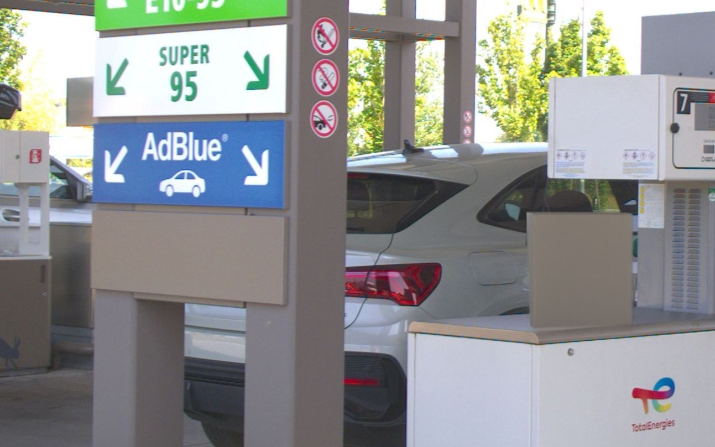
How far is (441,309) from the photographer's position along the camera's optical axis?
7.71 metres

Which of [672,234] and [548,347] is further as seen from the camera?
[672,234]

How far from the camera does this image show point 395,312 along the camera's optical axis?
7.69 metres

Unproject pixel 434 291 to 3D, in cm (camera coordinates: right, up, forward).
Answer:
(32, -28, 776)

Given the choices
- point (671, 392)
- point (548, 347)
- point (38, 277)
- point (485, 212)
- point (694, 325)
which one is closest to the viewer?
point (548, 347)

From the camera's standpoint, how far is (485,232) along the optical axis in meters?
8.05

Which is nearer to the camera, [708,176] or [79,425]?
[708,176]

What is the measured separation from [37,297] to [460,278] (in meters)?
5.75

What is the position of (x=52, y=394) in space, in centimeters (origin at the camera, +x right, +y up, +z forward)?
(-191, -106, 1194)

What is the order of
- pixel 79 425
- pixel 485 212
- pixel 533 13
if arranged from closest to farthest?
1. pixel 485 212
2. pixel 79 425
3. pixel 533 13

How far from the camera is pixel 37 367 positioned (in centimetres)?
1296

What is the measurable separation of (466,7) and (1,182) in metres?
4.50

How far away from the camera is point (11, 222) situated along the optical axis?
1457cm

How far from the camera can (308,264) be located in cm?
497

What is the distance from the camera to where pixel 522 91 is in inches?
1577

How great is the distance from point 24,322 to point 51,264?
1.45 ft

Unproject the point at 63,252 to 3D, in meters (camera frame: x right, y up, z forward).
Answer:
(-2.03, -0.20, 13.18)

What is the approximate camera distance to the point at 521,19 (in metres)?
40.4

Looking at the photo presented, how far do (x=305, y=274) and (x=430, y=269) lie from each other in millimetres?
2818

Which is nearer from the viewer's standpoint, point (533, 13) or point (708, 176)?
point (708, 176)

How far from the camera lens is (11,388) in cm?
1224

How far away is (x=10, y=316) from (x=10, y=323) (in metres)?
0.05

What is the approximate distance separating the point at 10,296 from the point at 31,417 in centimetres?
199
